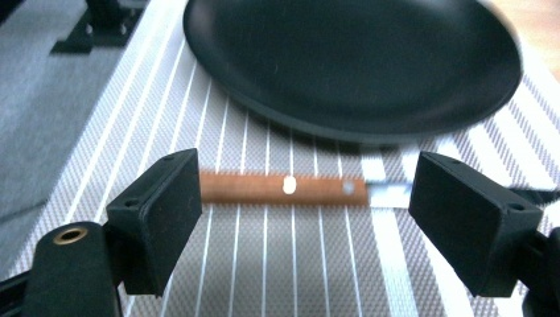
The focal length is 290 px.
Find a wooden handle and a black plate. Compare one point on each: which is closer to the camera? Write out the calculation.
Wooden handle: at (226, 188), depth ≈ 12.8 cm
Black plate: at (367, 71), depth ≈ 18.5 cm
Compare the depths: 12.8 < 18.5
Closer to the camera: wooden handle
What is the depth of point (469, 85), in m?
0.172
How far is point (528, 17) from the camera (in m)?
0.248
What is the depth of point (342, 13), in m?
0.223
